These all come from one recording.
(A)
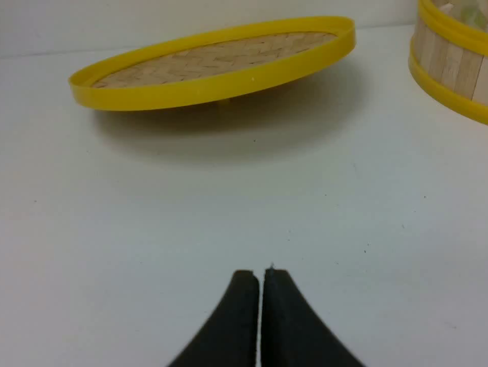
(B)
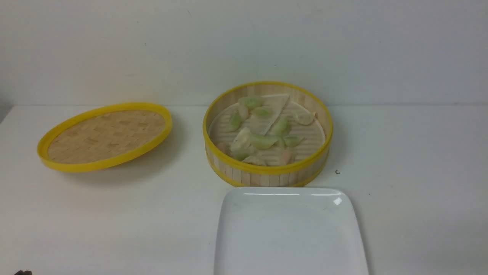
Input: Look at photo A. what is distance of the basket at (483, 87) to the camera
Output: 38.5 cm, roughly.
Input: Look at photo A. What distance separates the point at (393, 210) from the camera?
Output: It's roughly 32.3 cm from the lens.
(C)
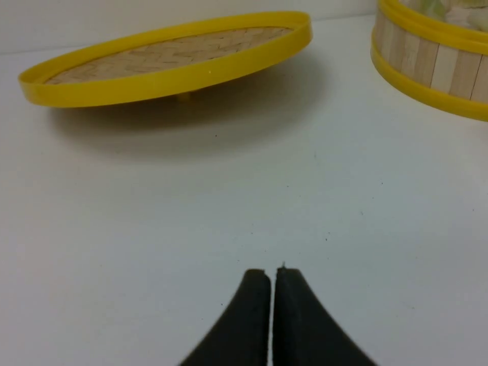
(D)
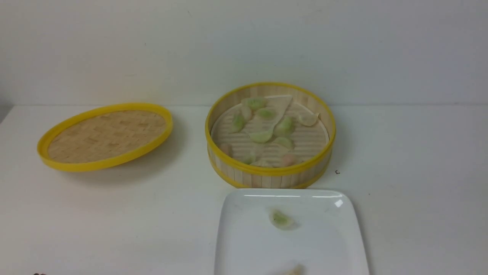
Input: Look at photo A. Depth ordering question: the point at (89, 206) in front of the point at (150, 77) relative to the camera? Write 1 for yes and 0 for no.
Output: 1
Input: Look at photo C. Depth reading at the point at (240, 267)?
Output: 28.7 cm from the camera.
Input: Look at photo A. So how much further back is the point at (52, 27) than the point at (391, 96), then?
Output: Estimated 11.1 cm.
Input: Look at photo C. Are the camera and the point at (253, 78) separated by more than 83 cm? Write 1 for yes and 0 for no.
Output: 0
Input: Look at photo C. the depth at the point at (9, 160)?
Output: 39.1 cm from the camera.
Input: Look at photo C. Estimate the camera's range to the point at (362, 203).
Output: It's 32.4 cm away.
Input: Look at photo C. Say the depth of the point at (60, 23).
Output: Looks like 54.5 cm.
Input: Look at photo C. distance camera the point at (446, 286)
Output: The depth is 26.7 cm.
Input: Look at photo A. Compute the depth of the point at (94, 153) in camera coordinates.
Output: Around 40.0 cm.
